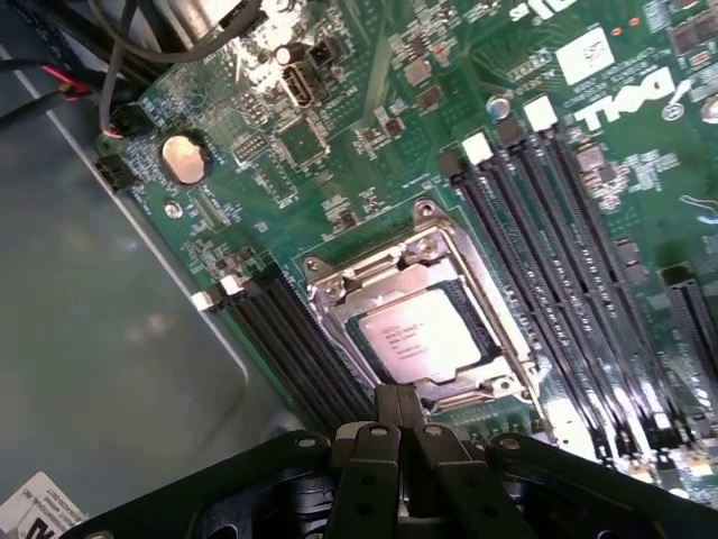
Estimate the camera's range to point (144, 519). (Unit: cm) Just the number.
7.6
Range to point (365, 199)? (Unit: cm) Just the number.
17.2
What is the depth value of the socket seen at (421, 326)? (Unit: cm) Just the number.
18.3
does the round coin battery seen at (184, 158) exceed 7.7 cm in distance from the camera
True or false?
True
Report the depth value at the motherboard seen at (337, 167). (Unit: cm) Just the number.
17.0
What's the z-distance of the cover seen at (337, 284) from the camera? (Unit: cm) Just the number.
18.7
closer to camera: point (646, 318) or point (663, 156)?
point (663, 156)
